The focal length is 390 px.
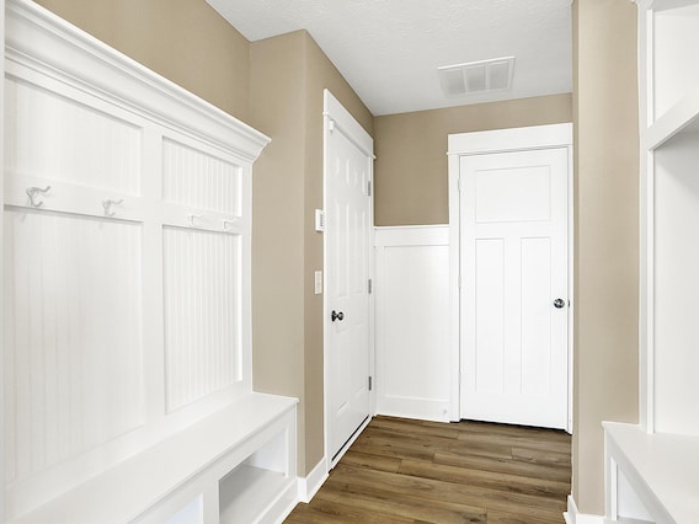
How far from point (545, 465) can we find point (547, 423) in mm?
601

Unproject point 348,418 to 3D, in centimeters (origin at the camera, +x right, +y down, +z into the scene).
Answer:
(0, 110, 273)

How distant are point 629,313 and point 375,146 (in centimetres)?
230

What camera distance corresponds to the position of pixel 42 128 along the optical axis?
46.6 inches

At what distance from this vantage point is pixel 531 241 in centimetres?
298

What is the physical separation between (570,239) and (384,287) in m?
1.45

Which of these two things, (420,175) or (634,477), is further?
(420,175)

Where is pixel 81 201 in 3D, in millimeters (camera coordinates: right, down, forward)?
(-875, -199, 1283)

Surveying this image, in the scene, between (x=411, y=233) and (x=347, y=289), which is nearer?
(x=347, y=289)

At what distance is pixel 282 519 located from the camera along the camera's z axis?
75.4 inches

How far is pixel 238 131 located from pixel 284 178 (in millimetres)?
338

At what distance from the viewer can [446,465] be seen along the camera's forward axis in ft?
7.92

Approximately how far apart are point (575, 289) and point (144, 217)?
1908 mm

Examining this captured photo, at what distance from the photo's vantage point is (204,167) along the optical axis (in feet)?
6.09

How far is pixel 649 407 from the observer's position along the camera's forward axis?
1.61 meters

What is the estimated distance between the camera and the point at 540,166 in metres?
2.96

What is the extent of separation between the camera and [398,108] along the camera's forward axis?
3243 millimetres

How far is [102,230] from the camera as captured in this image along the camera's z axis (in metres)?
1.36

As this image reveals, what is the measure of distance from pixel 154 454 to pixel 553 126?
10.4 feet

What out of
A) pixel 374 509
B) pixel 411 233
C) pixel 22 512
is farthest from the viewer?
pixel 411 233

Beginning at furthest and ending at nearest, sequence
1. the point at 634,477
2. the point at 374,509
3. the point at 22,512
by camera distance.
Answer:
the point at 374,509
the point at 634,477
the point at 22,512

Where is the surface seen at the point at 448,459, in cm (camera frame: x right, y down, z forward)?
(63, 126, 249)

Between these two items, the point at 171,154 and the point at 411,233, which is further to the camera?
the point at 411,233
